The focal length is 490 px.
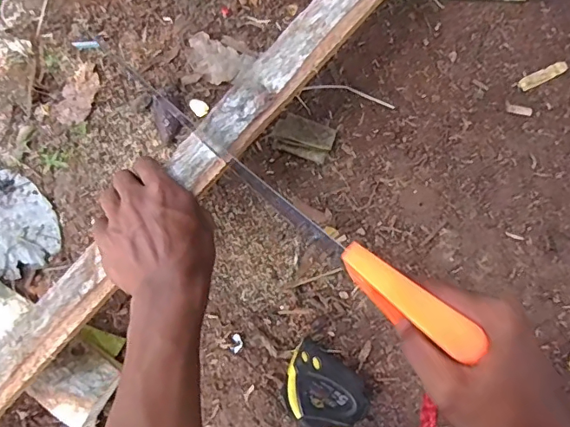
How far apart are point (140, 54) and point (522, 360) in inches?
18.41

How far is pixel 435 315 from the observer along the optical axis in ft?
0.941

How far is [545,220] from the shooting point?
0.480 meters

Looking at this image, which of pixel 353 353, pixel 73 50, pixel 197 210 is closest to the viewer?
pixel 197 210

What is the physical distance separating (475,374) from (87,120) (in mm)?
442

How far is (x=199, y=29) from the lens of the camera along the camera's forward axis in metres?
0.533

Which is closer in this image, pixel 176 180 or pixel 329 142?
pixel 176 180

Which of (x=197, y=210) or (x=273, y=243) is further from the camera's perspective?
(x=273, y=243)

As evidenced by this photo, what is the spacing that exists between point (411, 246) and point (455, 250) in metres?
0.042

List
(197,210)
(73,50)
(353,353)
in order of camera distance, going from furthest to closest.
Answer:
(73,50), (353,353), (197,210)

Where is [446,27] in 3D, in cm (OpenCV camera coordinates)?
(17.6, -20.3, 51.4)

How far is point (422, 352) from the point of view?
0.956 ft

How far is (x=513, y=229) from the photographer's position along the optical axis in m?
0.482

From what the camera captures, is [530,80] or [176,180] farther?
[530,80]

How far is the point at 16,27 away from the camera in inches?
21.51

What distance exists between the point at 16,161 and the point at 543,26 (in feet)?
1.902

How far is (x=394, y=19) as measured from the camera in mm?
516

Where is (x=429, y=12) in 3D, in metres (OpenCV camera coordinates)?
(0.159, -0.221, 0.518)

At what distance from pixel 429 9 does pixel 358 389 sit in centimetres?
40.1

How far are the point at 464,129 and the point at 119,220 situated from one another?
0.343m

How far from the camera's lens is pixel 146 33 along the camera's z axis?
53.7cm

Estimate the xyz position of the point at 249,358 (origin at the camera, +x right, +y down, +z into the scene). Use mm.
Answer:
(-34, 140, 483)

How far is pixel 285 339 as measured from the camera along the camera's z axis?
0.482 m
